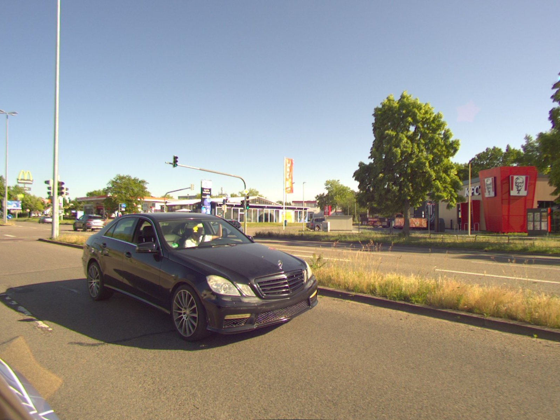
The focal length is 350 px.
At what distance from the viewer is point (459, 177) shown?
23882 millimetres

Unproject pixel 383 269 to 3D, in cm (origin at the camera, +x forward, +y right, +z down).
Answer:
(982, 294, 163)

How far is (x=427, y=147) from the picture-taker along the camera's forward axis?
2541 centimetres

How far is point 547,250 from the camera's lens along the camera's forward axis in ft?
53.8

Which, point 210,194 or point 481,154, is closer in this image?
point 210,194

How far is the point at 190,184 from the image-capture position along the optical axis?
160ft

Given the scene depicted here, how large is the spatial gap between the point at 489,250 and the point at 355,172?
13.2 meters

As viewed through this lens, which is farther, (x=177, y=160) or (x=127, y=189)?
(x=127, y=189)

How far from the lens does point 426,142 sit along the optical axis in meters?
25.3

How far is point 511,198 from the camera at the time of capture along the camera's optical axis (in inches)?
1209

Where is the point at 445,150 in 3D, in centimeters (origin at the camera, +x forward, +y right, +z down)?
(2581, 1246, -437)

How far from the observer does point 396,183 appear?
96.9 ft

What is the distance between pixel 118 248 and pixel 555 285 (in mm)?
8779

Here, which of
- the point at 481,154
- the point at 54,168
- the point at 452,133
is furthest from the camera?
the point at 481,154

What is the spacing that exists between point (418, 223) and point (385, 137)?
27.9 ft

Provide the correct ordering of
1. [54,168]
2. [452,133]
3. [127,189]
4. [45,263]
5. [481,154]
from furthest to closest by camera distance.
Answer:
1. [481,154]
2. [127,189]
3. [452,133]
4. [54,168]
5. [45,263]

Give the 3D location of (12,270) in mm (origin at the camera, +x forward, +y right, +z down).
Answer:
(9422, -6954, 1529)

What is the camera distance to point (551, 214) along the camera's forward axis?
27759 mm

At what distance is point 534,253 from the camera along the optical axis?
1646cm

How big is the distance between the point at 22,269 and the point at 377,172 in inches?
879

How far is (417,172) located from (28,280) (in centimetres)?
2431

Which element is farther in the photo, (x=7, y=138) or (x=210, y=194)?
(x=210, y=194)

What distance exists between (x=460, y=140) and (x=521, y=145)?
45895 mm
